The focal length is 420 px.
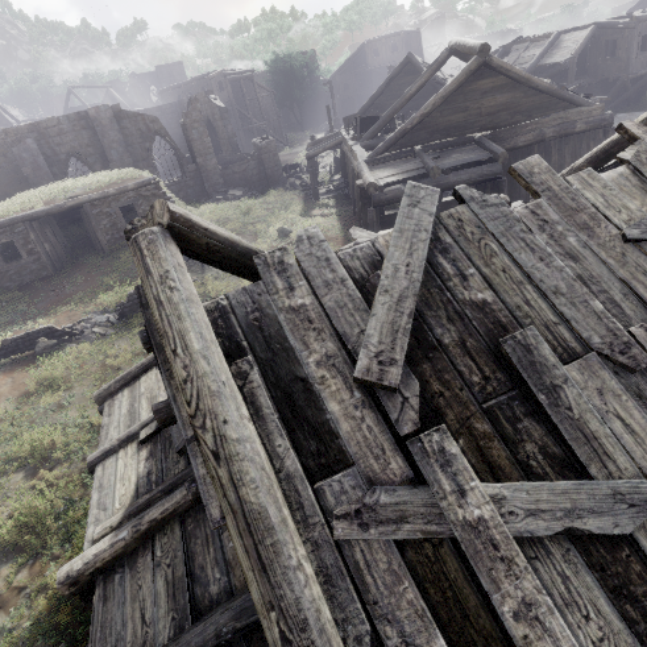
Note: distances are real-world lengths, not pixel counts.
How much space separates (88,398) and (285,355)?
11.8 meters

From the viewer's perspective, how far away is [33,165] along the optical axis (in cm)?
2445

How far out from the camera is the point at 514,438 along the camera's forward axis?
3468mm

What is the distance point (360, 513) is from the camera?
3089 millimetres

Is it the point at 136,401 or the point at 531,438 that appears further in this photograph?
the point at 136,401

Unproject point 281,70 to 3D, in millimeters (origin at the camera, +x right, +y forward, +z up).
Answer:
(-6458, 65882, 37515)

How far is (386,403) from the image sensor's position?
136 inches

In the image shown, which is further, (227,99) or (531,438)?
(227,99)

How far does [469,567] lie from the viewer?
9.77ft

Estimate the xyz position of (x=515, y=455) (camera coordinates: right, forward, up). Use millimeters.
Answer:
(1548, 3398, -1074)

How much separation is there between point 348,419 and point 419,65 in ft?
95.7

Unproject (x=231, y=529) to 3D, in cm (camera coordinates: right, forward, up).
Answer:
(-67, 291, -149)

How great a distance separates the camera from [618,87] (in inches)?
1167

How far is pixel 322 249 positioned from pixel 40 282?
19.7 metres

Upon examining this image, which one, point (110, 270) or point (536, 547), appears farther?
point (110, 270)

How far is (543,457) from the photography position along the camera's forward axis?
3395mm

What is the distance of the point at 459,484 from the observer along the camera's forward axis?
3.16 m

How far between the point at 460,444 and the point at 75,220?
28.4 m

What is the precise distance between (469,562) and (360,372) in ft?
5.28

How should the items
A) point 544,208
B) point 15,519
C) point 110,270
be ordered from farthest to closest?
point 110,270 → point 15,519 → point 544,208

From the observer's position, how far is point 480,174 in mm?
15266

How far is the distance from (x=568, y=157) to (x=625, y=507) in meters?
17.6

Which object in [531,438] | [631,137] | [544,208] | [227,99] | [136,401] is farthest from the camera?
[227,99]
